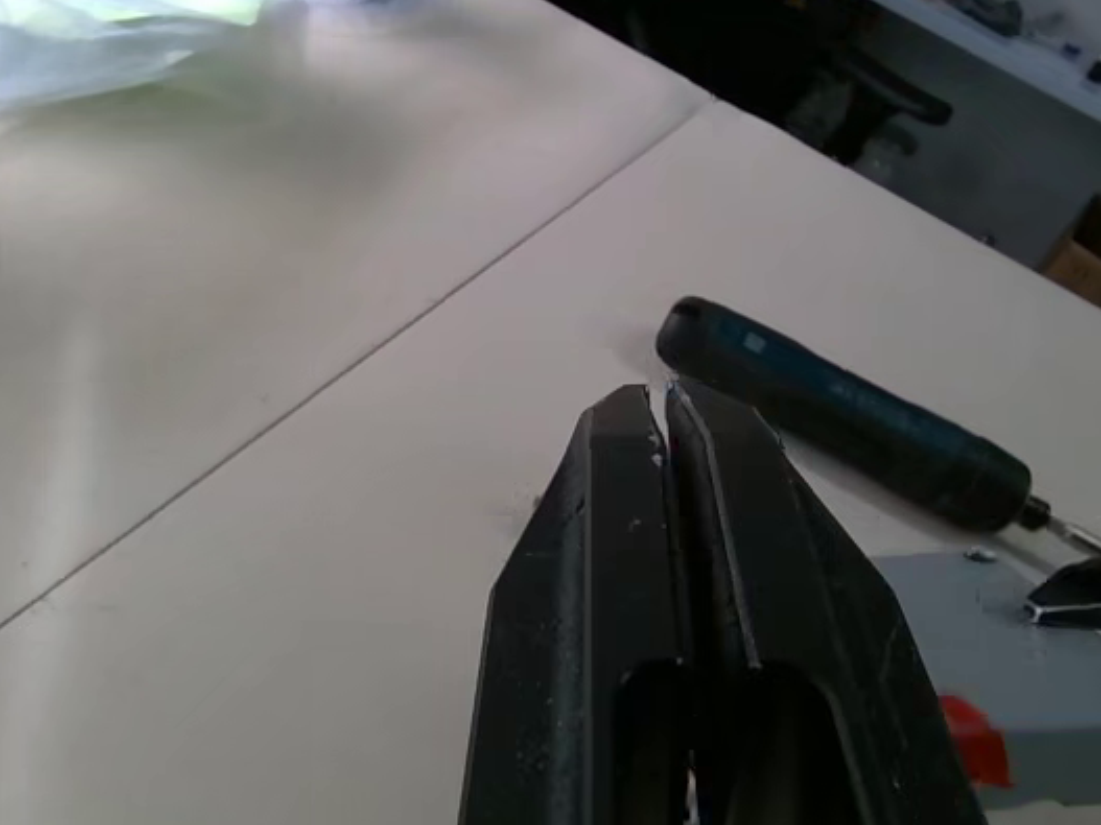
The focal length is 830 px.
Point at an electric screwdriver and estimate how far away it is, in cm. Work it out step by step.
Pixel: (905, 448)
Opposite edges: (867, 475), (906, 402)
Size in pixels = √((906 - 867)² + (475 - 402)²) = 83 px
True size ≈ 3.7 cm
Distance = focal length × true size / size in pixels = 830 × 3.7 / 83 = 37.0 cm
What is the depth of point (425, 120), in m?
0.448
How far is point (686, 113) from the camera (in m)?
0.506
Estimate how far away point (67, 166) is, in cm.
34.7
